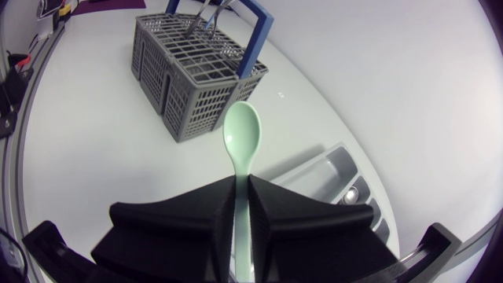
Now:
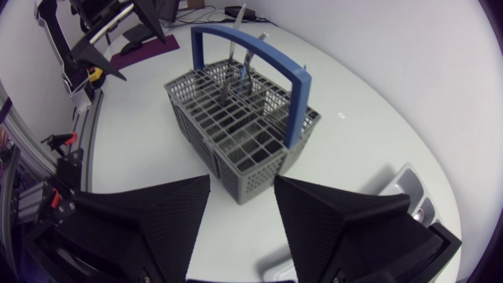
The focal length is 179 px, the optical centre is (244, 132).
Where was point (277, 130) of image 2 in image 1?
[231, 64]
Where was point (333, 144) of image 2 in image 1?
[271, 113]
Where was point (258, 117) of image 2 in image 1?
[215, 52]
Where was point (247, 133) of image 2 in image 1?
[205, 59]
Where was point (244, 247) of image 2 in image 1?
[178, 185]
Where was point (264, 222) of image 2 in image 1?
[200, 162]
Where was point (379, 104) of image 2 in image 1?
[317, 98]
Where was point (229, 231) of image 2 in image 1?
[164, 166]
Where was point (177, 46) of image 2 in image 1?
[144, 6]
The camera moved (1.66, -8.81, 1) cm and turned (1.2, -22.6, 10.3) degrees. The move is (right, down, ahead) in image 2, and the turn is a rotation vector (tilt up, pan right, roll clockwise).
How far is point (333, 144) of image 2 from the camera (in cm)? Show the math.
In image 1: (271, 113)
Lens distortion: too large to triangulate
Estimated depth ≈ 35.6 cm
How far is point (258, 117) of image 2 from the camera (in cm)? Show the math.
In image 1: (215, 52)
Lens distortion: too large to triangulate
Estimated depth ≈ 22.6 cm
